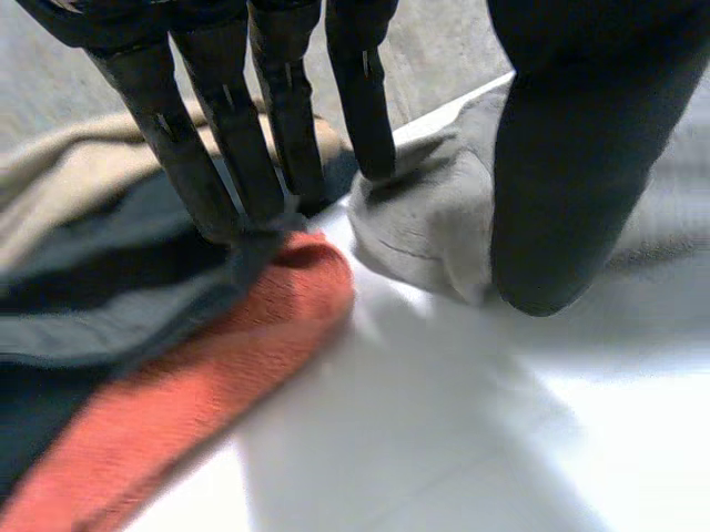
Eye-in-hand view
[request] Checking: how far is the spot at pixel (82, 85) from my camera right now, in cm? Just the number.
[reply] 51.7
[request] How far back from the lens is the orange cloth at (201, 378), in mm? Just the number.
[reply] 165
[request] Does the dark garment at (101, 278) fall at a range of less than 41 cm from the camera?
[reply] yes
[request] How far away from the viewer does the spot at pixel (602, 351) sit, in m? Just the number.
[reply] 0.133
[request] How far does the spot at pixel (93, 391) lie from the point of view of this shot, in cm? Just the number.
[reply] 15.9
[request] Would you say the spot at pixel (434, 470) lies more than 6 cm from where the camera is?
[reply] yes
